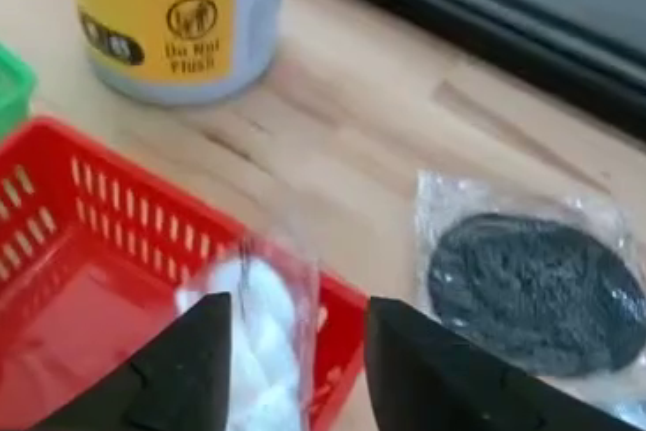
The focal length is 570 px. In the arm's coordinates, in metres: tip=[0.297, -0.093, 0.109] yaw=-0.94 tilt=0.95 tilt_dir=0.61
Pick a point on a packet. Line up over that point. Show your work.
Packet: pixel (295, 373)
Where the gripper would land: (279, 391)
Error right in the image ≈ 0.005 m
Error up in the image ≈ 0.005 m
Image right, in the arm's axes = (cos(yaw), sin(yaw)) = (cos(-0.94), sin(-0.94)) = (0.590, -0.808)
Image up, in the arm's axes = (-sin(yaw), cos(yaw)) = (0.808, 0.590)
Move = error right × image right + error up × image up = 0.005 × (0.590, -0.808) + 0.005 × (0.808, 0.590) = (0.007, -0.001) m
New position = tip + move = (0.297, -0.093) + (0.007, -0.001) = (0.304, -0.094) m
Length of the move = √(0.007² + (-0.001)²) = 0.007 m
Lined up before moving (within 0.02 m)? 0.007 < 0.02, so yes
